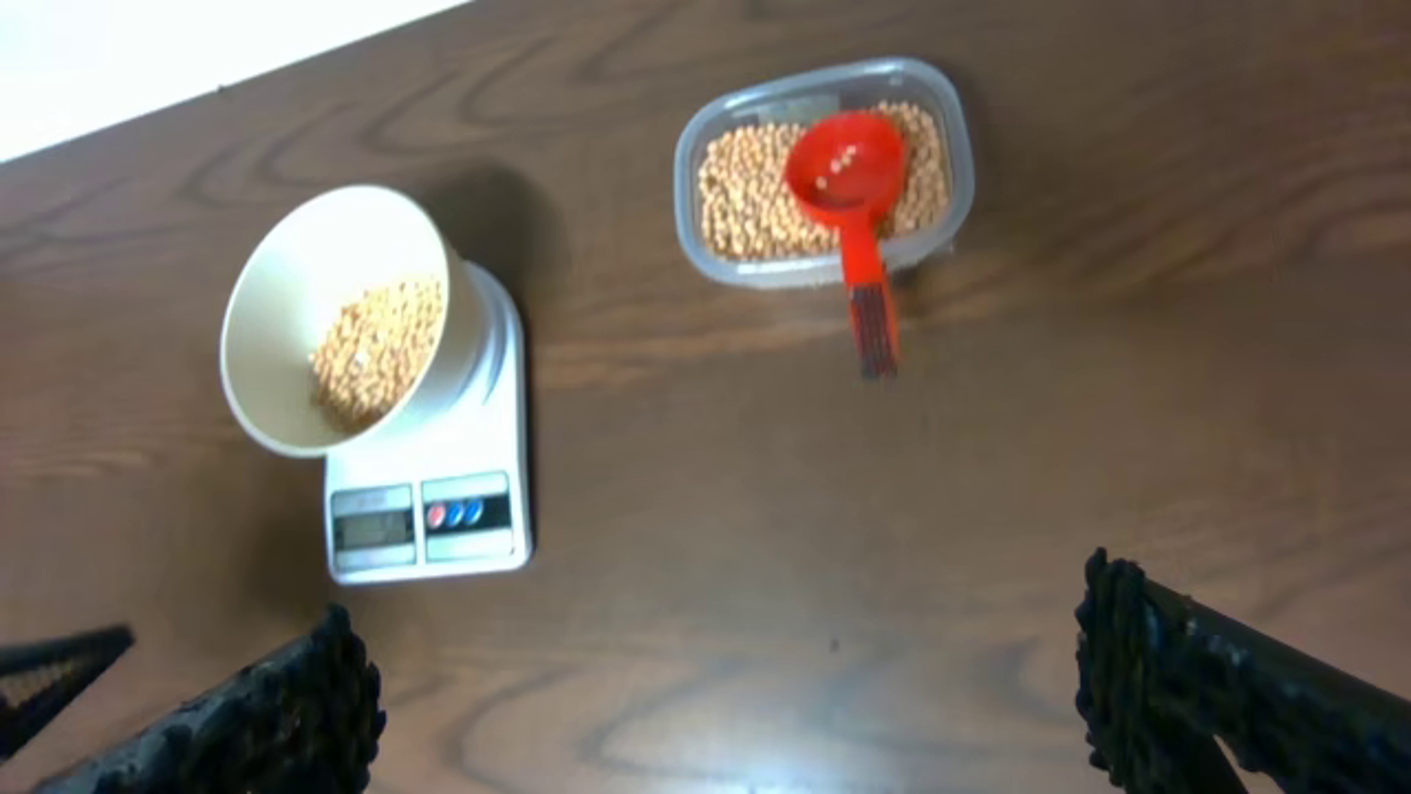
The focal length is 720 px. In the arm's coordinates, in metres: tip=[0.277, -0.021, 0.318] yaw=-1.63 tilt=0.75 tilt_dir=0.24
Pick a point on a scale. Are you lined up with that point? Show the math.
Scale: pixel (424, 486)
Going straight down, the gripper lands at: (860, 616)
Error right in the image ≈ -0.279 m
Error up in the image ≈ 0.080 m
Image right, in the arm's axes = (cos(yaw), sin(yaw)) = (cos(-1.63), sin(-1.63)) = (-0.059, -0.998)
Image up, in the arm's axes = (-sin(yaw), cos(yaw)) = (0.998, -0.059)
Move = error right · image right + error up · image up = -0.279 · (-0.059, -0.998) + 0.080 · (0.998, -0.059) = (0.096, 0.274) m
New position = tip + move = (0.277, -0.021) + (0.096, 0.274) = (0.373, 0.253) m
Length of the move = √(0.096² + 0.274²) = 0.290 m
Lined up (within 0.02 m)? 0.290 ≥ 0.02, so no
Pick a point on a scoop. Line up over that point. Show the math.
Scoop: pixel (845, 168)
Going straight down, the gripper lands at: (860, 616)
Error right in the image ≈ 0.009 m (measured parallel to the ground, though from here the point appears left of the landing spot)
Error up in the image ≈ 0.244 m
Image right, in the arm's axes = (cos(yaw), sin(yaw)) = (cos(-1.63), sin(-1.63)) = (-0.059, -0.998)
Image up, in the arm's axes = (-sin(yaw), cos(yaw)) = (0.998, -0.059)
Move = error right · image right + error up · image up = 0.009 · (-0.059, -0.998) + 0.244 · (0.998, -0.059) = (0.243, -0.023) m
New position = tip + move = (0.277, -0.021) + (0.243, -0.023) = (0.520, -0.044) m
Length of the move = √(0.243² + (-0.023)²) = 0.244 m
Lined up before the move (within 0.02 m)? 0.244 ≥ 0.02, so no
